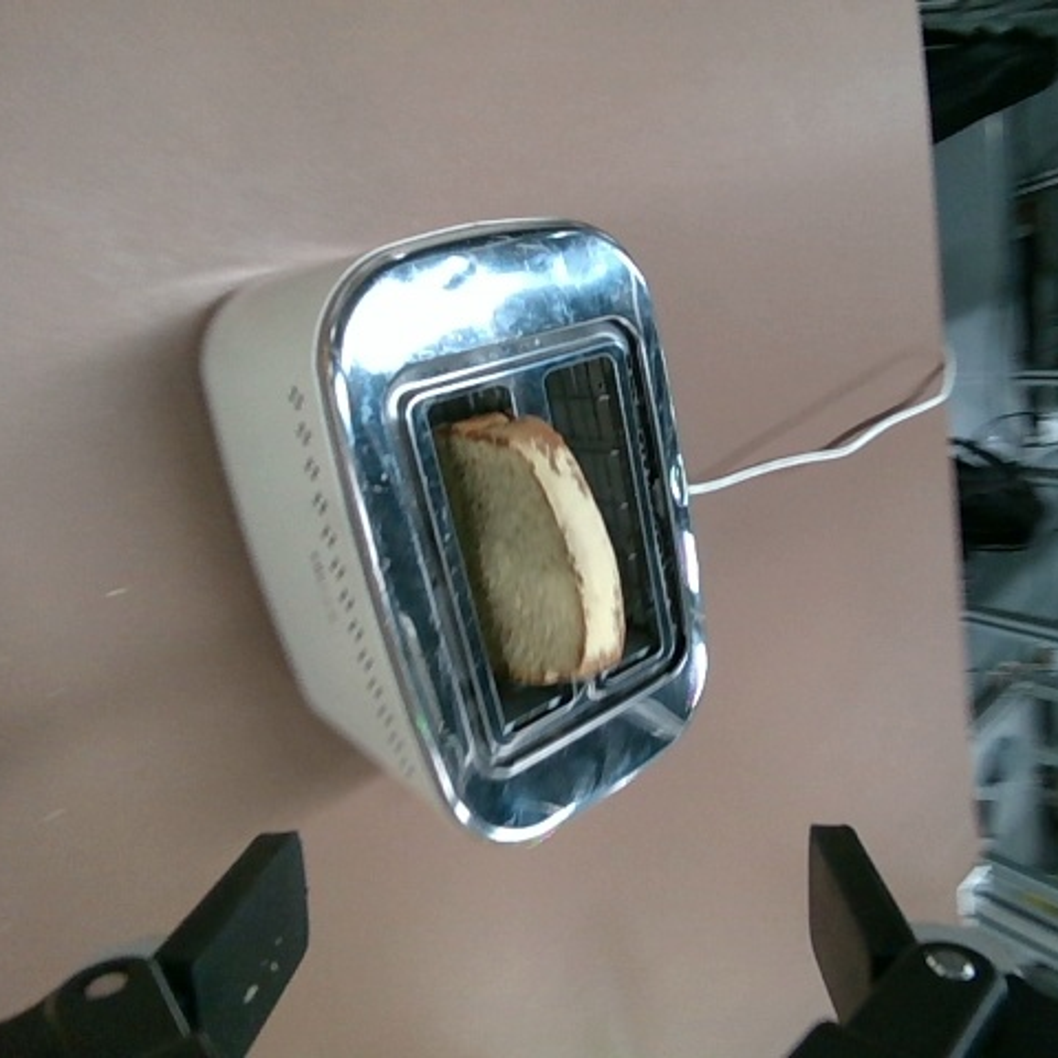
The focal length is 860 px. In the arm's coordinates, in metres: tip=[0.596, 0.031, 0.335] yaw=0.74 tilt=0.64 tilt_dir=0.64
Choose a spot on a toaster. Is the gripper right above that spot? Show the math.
Toaster: at (395, 519)
Where the gripper would land: (191, 564)
Gap right in the picture ≈ 0.037 m
Gap up in the picture ≈ 0.041 m
Picture right, in the arm's axes = (cos(yaw), sin(yaw)) = (cos(0.74), sin(0.74)) = (0.738, 0.674)
Picture up, in the arm's axes = (-sin(yaw), cos(yaw)) = (-0.674, 0.738)
Move = gap right · picture right + gap up · picture up = 0.037 · (0.738, 0.674) + 0.041 · (-0.674, 0.738) = (0.000, 0.055) m
New position = tip + move = (0.596, 0.031) + (0.000, 0.055) = (0.596, 0.086) m
Distance to move = √(0.000² + 0.055²) = 0.055 m
Lined up (within 0.02 m)? 0.055 ≥ 0.02, so no
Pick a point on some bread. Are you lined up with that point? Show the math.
Bread: at (530, 549)
Where the gripper would land: (191, 564)
Gap right in the picture ≈ 0.081 m
Gap up in the picture ≈ 0.026 m
Picture right, in the arm's axes = (cos(yaw), sin(yaw)) = (cos(0.74), sin(0.74)) = (0.738, 0.674)
Picture up, in the arm's axes = (-sin(yaw), cos(yaw)) = (-0.674, 0.738)
Move = gap right · picture right + gap up · picture up = 0.081 · (0.738, 0.674) + 0.026 · (-0.674, 0.738) = (0.042, 0.074) m
New position = tip + move = (0.596, 0.031) + (0.042, 0.074) = (0.638, 0.105) m
Distance to move = √(0.042² + 0.074²) = 0.085 m
Lined up (within 0.02 m)? 0.085 ≥ 0.02, so no
